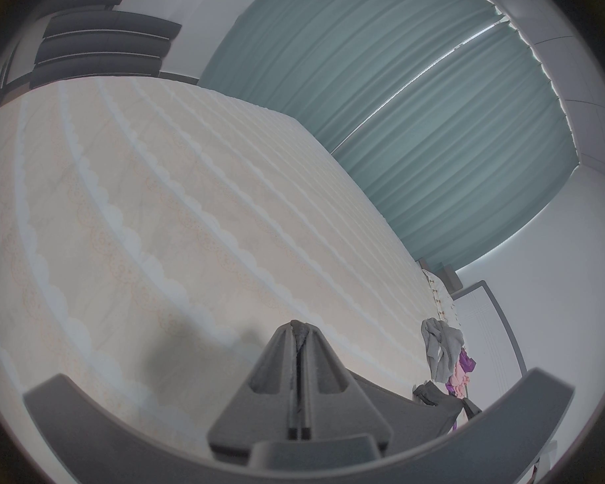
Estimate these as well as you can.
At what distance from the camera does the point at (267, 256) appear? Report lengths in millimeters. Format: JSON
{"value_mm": 209}

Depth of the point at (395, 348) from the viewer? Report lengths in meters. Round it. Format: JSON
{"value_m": 0.31}

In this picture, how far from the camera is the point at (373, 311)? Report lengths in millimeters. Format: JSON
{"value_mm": 320}

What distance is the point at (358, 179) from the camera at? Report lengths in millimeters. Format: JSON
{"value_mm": 1353}

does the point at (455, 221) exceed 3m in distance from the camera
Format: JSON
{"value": false}

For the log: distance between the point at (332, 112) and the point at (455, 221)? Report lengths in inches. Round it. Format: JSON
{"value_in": 56}

